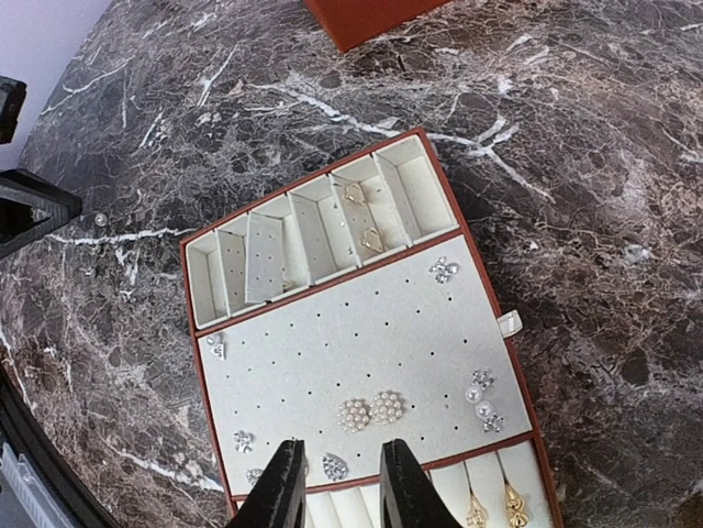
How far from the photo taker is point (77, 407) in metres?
0.255

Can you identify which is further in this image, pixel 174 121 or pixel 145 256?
pixel 174 121

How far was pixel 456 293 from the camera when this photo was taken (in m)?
0.151

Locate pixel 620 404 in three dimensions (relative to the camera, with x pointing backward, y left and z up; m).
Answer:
(-0.132, -0.128, -0.064)

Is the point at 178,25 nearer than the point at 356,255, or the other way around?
the point at 356,255

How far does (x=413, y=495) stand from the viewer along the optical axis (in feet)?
0.215

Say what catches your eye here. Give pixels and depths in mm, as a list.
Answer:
- small pearl (100, 218): 291 mm
- insert tray (328, 331): 168 mm
- crystal teardrop (334, 465): 150 mm
- sparkly stud (443, 270): 154 mm

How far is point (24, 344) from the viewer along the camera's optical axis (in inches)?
12.35

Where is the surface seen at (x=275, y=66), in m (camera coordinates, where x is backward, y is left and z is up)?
(-0.262, 0.051, 0.154)

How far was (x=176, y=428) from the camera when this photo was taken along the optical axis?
0.213 meters

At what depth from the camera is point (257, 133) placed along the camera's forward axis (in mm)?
248

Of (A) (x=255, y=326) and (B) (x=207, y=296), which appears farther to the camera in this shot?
(B) (x=207, y=296)

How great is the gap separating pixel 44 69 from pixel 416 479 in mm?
818

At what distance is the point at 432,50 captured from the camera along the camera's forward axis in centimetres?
21.5

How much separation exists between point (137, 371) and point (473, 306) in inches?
8.93

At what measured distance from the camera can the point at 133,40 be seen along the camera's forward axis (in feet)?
1.285

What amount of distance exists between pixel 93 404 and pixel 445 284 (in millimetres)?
283

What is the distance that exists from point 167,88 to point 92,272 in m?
0.187
